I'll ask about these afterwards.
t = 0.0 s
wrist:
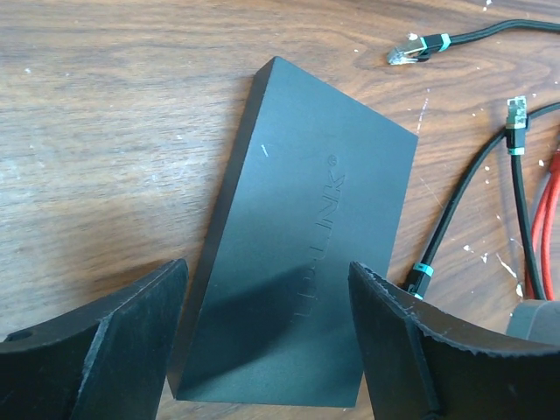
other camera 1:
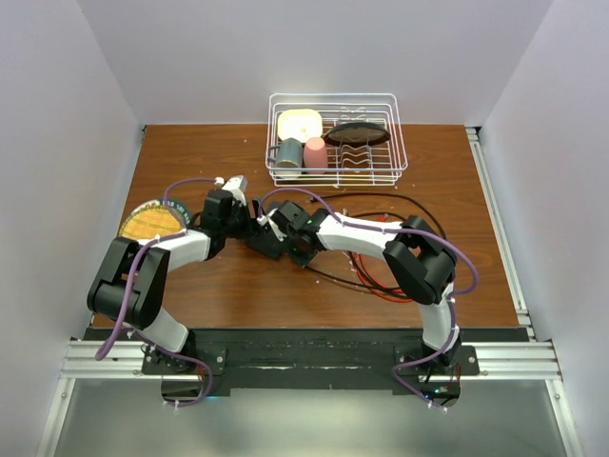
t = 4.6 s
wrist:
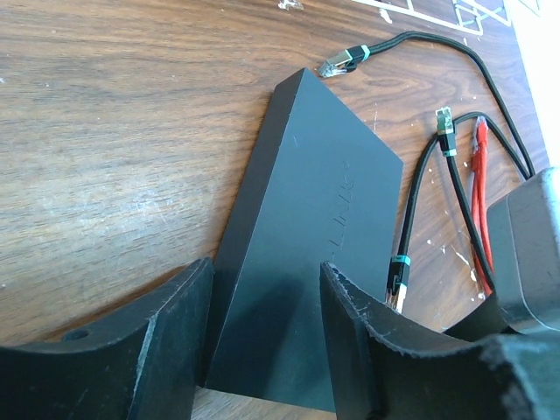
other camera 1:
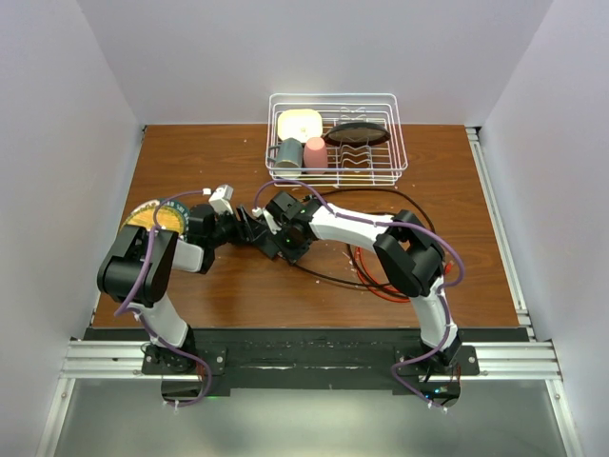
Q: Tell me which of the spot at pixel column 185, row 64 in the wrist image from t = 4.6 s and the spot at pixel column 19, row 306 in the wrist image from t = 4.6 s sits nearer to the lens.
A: The spot at pixel column 19, row 306 in the wrist image from t = 4.6 s
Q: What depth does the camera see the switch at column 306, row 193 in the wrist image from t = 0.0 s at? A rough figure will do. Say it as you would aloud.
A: Seventeen centimetres
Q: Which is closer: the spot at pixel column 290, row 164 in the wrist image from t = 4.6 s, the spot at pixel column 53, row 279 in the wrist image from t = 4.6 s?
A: The spot at pixel column 53, row 279 in the wrist image from t = 4.6 s
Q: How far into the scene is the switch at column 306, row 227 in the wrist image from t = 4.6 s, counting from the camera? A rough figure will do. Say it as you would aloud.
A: Seventeen centimetres
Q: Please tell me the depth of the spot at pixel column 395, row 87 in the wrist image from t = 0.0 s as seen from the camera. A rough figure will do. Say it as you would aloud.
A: Twenty-three centimetres
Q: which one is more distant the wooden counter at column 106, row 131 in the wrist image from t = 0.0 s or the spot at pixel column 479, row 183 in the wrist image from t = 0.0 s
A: The spot at pixel column 479, row 183 in the wrist image from t = 0.0 s
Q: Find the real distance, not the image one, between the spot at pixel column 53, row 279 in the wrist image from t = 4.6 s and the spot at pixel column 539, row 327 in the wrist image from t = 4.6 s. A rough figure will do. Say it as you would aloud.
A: Fifteen centimetres
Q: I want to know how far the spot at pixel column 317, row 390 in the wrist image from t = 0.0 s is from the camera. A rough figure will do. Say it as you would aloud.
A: Seventeen centimetres
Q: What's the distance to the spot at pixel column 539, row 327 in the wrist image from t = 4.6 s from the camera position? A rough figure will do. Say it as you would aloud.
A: Eight centimetres
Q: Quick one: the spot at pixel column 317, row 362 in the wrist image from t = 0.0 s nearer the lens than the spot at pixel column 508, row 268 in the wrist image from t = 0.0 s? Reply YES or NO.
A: YES
